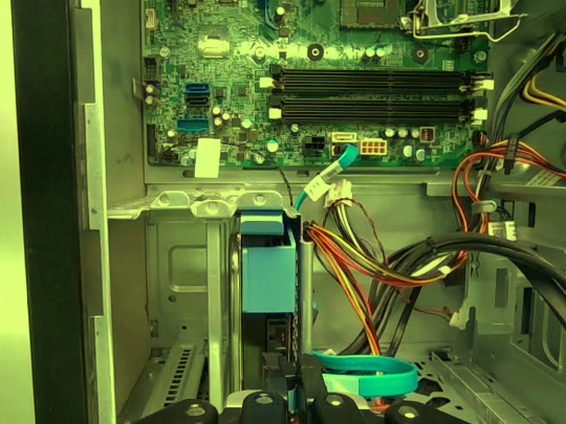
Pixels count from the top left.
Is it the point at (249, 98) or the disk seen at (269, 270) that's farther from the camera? the point at (249, 98)
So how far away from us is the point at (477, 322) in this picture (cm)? 27.6cm
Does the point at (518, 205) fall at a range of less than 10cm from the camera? nope
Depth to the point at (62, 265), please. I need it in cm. 13.9cm
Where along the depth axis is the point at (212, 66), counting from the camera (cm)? 28.5cm
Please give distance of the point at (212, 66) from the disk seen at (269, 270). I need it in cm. 18.1cm
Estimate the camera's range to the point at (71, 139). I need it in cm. 13.5cm
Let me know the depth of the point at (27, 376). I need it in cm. 31.5cm
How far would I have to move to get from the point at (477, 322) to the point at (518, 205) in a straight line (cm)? 8.1cm
